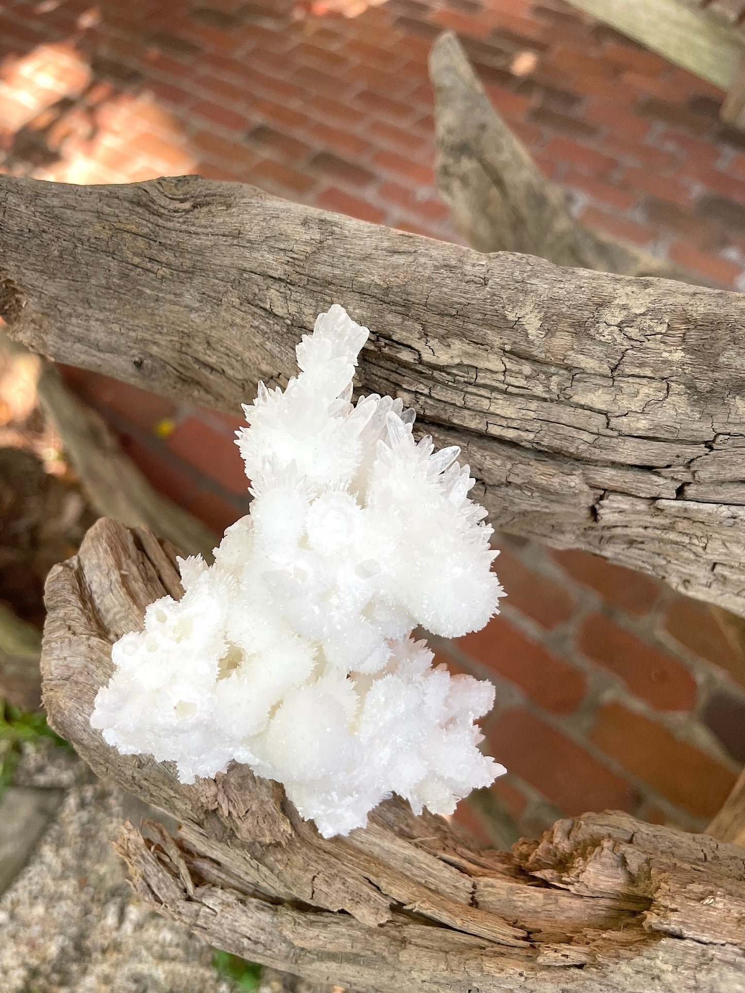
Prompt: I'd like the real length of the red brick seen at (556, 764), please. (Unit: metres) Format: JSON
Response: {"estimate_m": 0.19}

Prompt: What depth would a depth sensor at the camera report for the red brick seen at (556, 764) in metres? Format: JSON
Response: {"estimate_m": 1.29}

